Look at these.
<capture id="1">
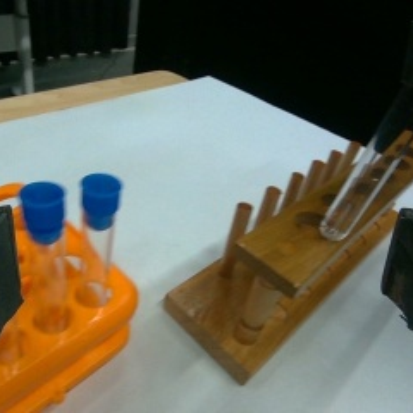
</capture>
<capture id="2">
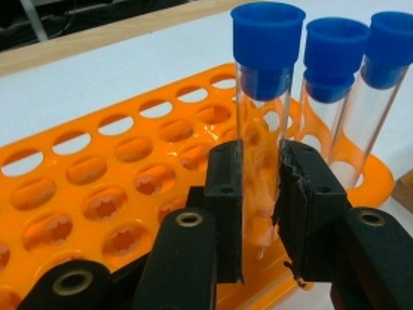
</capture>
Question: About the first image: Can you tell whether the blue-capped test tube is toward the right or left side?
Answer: Left.

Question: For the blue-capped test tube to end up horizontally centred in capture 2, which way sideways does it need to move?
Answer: Left.

